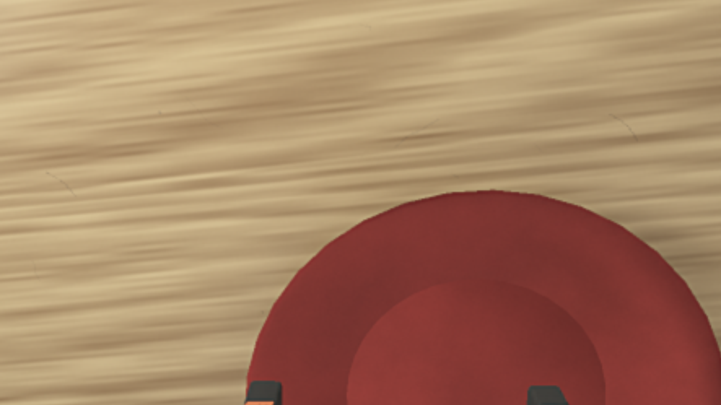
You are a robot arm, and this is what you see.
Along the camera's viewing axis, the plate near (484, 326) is 28 cm out.
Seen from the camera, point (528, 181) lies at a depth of 26 cm.
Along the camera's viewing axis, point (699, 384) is 27 cm out.
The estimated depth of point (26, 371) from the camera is 30 cm.
